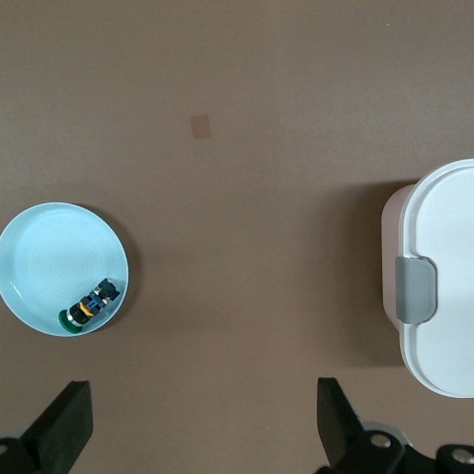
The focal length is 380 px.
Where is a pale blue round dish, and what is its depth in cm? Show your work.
Location: (57, 249)
Opposite edges: (61, 202), (61, 336)
Size in the image = 336 - 202 = 134 px
Real size ≈ 18.4 cm
Distance from the camera = focal length * real size / size in the image = 380 * 18.4 / 134 = 52.2 cm
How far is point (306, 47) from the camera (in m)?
0.484
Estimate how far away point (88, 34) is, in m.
0.491
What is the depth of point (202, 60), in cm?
49.0
